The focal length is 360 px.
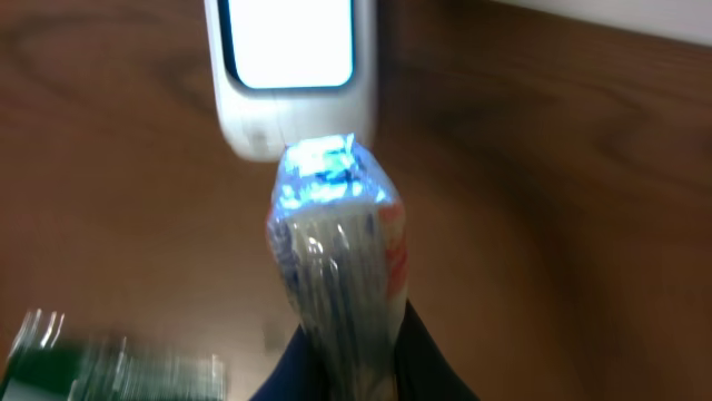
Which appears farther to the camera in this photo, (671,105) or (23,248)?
(671,105)

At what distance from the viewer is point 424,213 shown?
254 mm

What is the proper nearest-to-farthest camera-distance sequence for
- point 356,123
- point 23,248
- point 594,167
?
point 356,123
point 23,248
point 594,167

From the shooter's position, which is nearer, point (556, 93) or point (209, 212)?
point (209, 212)

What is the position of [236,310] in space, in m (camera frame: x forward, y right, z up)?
(0.239, -0.077, -0.074)

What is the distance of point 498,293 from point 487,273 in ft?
0.05

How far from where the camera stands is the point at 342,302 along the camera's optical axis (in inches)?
2.68

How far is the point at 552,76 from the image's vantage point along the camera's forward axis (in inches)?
10.59

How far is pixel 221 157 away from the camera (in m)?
0.25

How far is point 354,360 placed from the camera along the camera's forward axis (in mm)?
67

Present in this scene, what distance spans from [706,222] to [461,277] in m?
0.19

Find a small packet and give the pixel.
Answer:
(335,251)

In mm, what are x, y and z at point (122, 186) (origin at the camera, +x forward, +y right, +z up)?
(241, -155, 8)

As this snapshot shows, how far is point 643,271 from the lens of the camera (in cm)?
26.1

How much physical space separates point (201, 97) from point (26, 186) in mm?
129

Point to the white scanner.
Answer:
(292, 67)

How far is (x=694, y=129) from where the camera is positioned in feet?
0.90

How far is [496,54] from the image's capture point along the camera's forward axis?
0.879ft

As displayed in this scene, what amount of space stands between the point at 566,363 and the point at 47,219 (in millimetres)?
368
